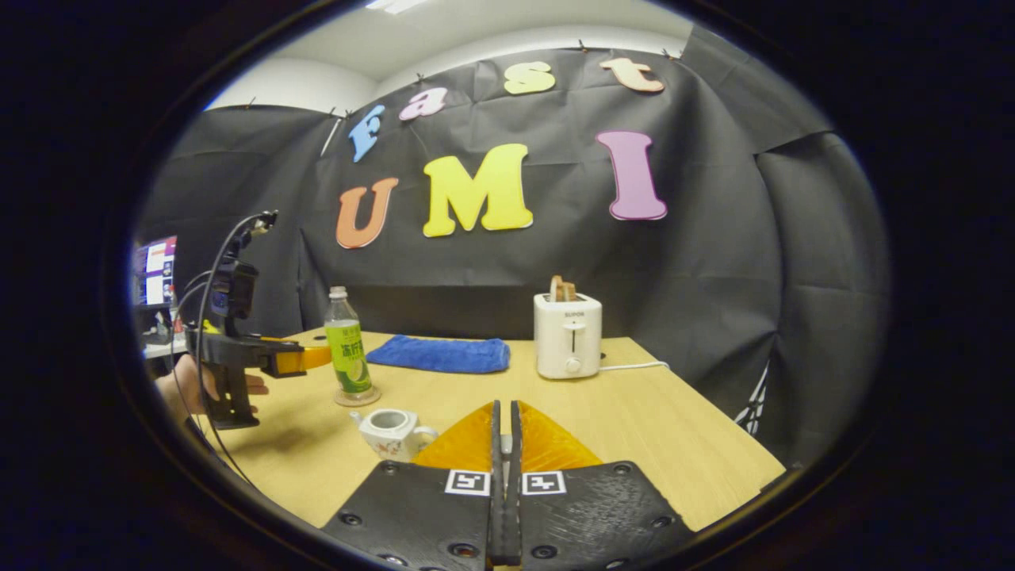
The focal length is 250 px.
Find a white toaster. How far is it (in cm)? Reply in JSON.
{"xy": [568, 319], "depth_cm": 43.6}
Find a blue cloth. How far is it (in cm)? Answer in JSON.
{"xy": [446, 355], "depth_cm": 56.3}
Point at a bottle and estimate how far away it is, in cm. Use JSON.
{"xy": [358, 393], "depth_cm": 33.6}
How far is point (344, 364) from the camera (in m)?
0.32
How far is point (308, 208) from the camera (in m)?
0.89
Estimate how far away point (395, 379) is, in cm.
44.7
